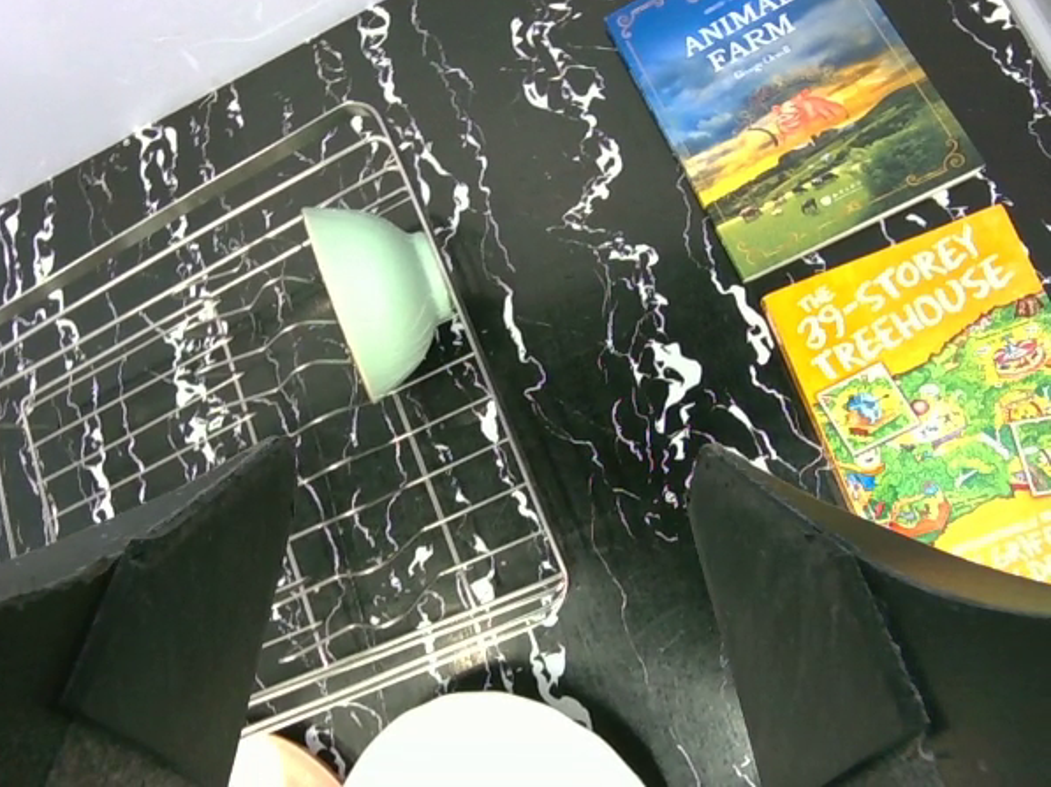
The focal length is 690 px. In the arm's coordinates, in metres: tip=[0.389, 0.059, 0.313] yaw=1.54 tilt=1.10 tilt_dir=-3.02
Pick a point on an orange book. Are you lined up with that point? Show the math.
Orange book: pixel (916, 345)
Where the gripper would land, going straight down: (639, 496)
Offset right in the picture: about 0.157 m
Offset up in the picture: about 0.076 m
Picture right, in the arm's axes = (cos(yaw), sin(yaw)) = (cos(1.54), sin(1.54)) = (0.031, 1.000)
Picture up, in the arm's axes = (-sin(yaw), cos(yaw)) = (-1.000, 0.031)
Move = offset right * picture right + offset up * picture up = 0.157 * (0.031, 1.000) + 0.076 * (-1.000, 0.031) = (-0.071, 0.159) m
Target = tip + move = (0.389, 0.059) + (-0.071, 0.159) = (0.318, 0.218) m
Length of the move = sqrt((-0.071)^2 + 0.159^2) = 0.174 m
Lined up (within 0.02 m)? 0.174 >= 0.02, so no
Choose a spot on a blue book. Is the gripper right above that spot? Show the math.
Blue book: pixel (801, 118)
Where the gripper would land, going straight down: (639, 496)
Offset right in the picture: about 0.114 m
Offset up in the picture: about 0.226 m
Picture right, in the arm's axes = (cos(yaw), sin(yaw)) = (cos(1.54), sin(1.54)) = (0.031, 1.000)
Picture up, in the arm's axes = (-sin(yaw), cos(yaw)) = (-1.000, 0.031)
Move = offset right * picture right + offset up * picture up = 0.114 * (0.031, 1.000) + 0.226 * (-1.000, 0.031) = (-0.222, 0.121) m
Target = tip + move = (0.389, 0.059) + (-0.222, 0.121) = (0.167, 0.180) m
Length of the move = sqrt((-0.222)^2 + 0.121^2) = 0.253 m
Lined up (within 0.02 m)? 0.253 >= 0.02, so no
